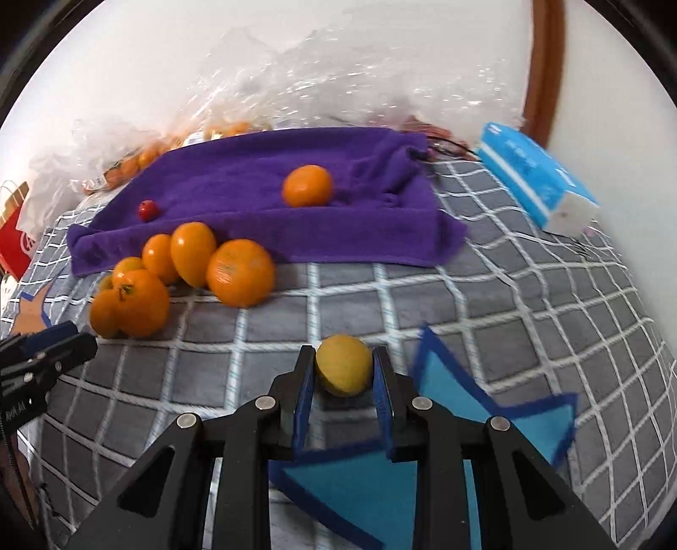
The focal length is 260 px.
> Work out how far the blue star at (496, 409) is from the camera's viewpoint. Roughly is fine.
The camera is 10 centimeters from the blue star at (496, 409).
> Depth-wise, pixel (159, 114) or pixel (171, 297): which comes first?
It looks like pixel (171, 297) is nearer.
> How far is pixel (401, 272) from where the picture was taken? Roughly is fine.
Close to 16 centimeters.
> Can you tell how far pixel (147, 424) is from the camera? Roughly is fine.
I'd say 10 centimeters.
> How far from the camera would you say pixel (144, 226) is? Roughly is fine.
Close to 15 centimeters.
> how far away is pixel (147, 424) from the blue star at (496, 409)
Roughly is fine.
Close to 18 centimeters.
